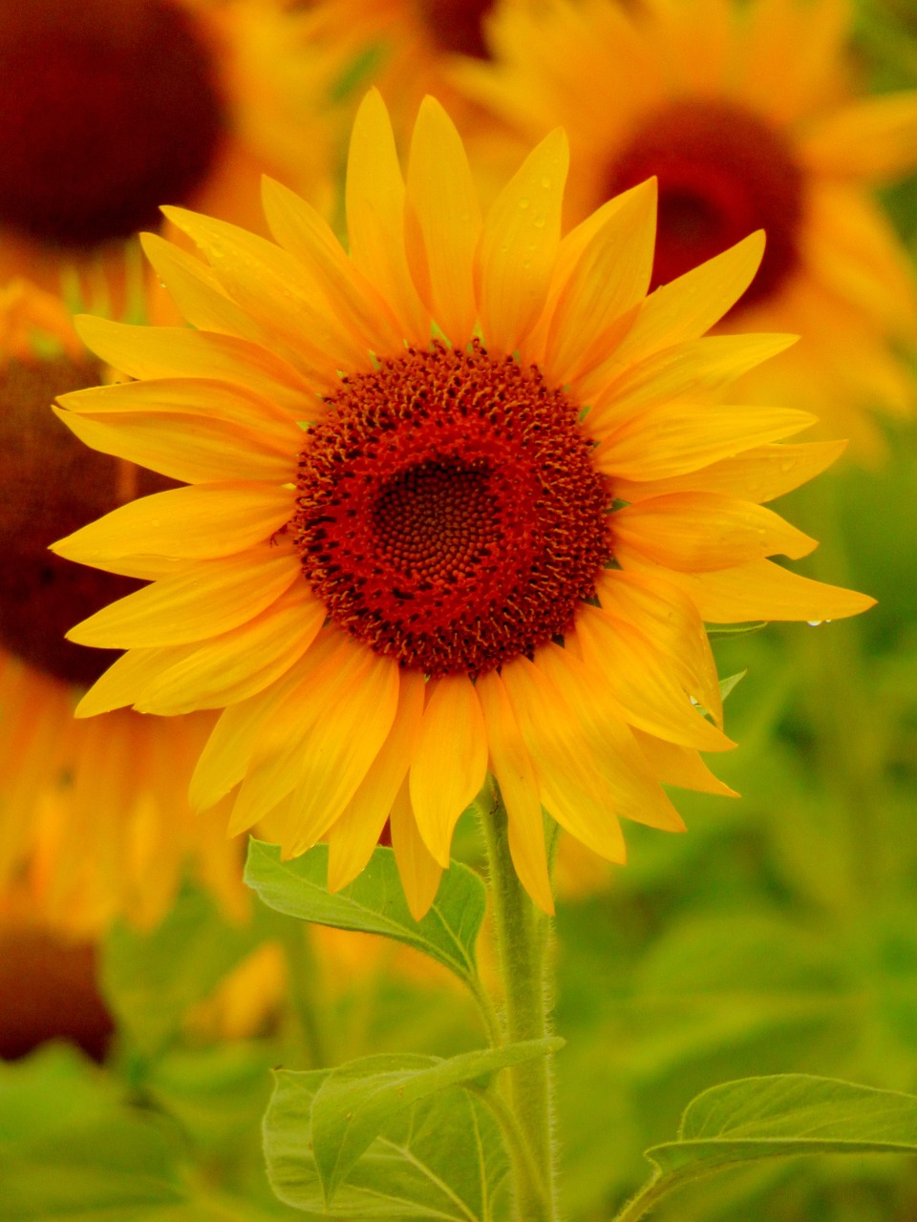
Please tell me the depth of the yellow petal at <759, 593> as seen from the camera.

467 mm.

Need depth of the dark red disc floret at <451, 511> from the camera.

521 mm.

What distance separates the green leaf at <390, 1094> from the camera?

432 mm.

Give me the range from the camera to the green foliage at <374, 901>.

487 mm.

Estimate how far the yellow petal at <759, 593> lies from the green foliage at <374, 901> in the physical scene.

98 mm.

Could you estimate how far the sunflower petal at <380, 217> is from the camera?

489 mm.

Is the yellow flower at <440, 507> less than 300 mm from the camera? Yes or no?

No.

